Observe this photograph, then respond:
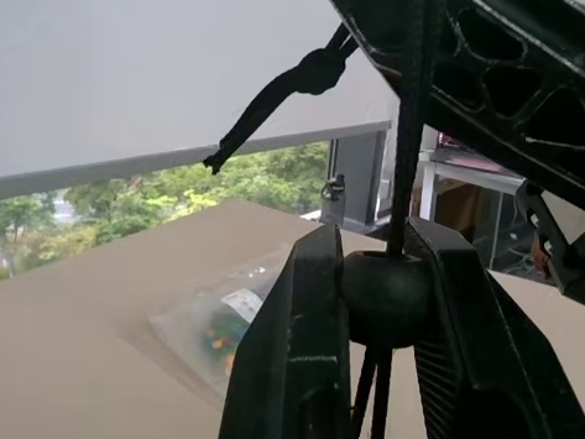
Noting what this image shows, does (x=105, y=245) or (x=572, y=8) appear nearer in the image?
(x=572, y=8)

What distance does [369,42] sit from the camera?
72mm

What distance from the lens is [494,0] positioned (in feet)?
0.21

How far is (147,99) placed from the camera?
2.574ft

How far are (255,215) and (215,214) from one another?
0.06 meters

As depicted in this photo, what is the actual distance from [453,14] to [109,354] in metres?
0.42

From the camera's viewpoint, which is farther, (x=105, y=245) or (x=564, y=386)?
(x=105, y=245)

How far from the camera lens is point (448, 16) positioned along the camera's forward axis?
0.07 m

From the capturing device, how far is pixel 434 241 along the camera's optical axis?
0.270ft

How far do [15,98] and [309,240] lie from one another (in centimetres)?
67.0

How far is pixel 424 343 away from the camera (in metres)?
0.08

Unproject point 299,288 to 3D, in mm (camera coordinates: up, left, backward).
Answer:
(-10, -1, -74)

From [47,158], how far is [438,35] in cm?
73.2

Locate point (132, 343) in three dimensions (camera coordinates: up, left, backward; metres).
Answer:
(-0.108, 0.139, -0.440)

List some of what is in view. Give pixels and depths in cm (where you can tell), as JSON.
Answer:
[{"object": "thin black cord", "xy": [406, 100]}, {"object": "round toggle", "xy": [385, 296], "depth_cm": 7.4}]

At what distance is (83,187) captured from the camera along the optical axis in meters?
0.75

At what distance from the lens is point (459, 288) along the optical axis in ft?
0.24

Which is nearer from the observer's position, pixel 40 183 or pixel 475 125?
pixel 475 125
